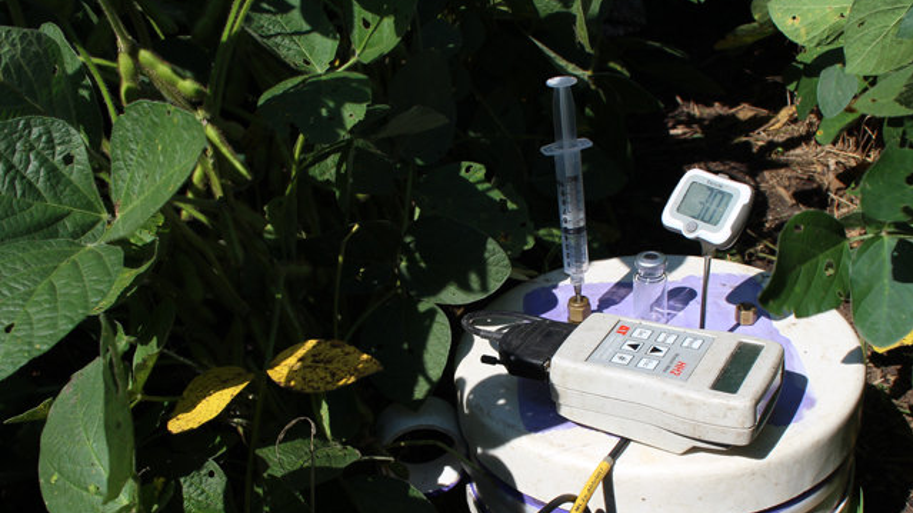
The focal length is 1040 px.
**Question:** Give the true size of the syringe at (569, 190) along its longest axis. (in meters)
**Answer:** 0.176 m

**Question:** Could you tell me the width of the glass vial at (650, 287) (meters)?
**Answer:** 0.023 m

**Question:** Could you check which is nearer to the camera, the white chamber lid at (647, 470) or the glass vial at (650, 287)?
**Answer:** The white chamber lid

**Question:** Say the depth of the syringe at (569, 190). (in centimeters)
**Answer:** 75.2 cm

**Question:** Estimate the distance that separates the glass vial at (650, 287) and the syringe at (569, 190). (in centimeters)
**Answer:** 10.1 cm

